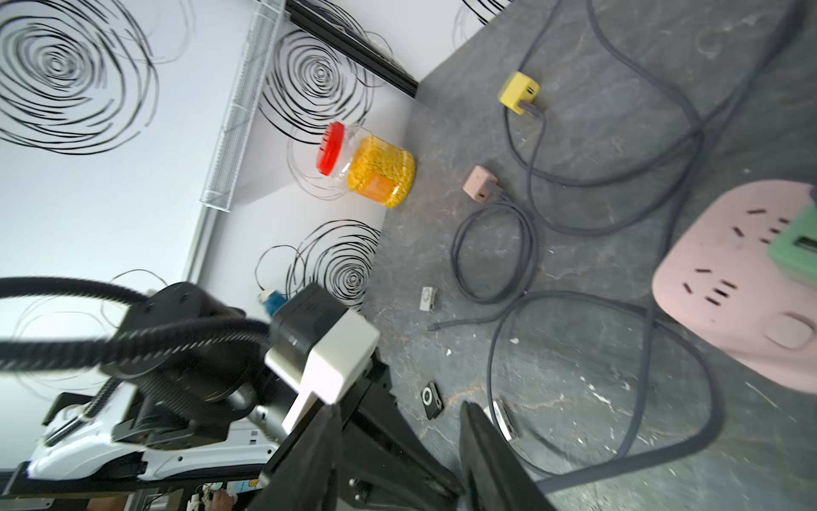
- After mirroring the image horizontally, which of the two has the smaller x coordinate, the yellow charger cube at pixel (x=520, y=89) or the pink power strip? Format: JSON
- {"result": "the pink power strip"}
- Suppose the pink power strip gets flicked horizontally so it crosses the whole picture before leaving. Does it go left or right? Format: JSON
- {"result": "left"}
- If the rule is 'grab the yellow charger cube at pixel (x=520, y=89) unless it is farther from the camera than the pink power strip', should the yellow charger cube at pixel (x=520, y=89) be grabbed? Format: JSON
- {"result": "no"}
